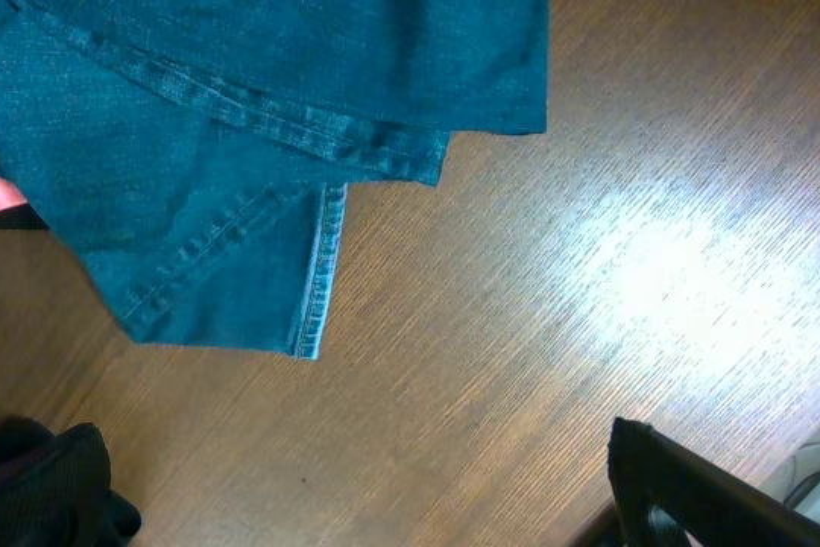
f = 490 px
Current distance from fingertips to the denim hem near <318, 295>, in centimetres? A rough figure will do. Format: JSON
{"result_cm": 19}
